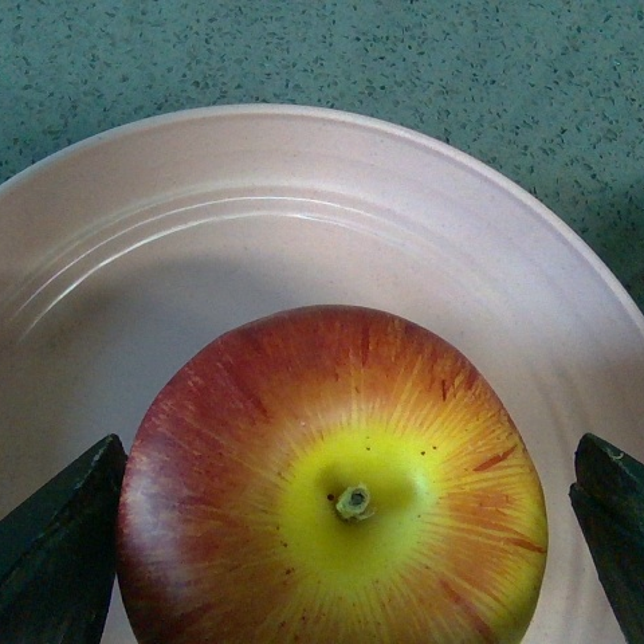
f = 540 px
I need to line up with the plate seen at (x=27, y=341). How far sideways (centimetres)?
Relative to the jaws, the side-to-side position of the plate seen at (x=27, y=341) is 7.8 centimetres left.
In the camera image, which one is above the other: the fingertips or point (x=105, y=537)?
In the camera image, the fingertips are above point (x=105, y=537).
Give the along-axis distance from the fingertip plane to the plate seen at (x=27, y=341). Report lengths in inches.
The approach-axis offset between the TCP and the plate seen at (x=27, y=341) is 1.6 inches.
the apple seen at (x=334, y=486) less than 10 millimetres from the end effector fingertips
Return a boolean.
false
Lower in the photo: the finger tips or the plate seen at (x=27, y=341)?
The finger tips are lower in the photo.
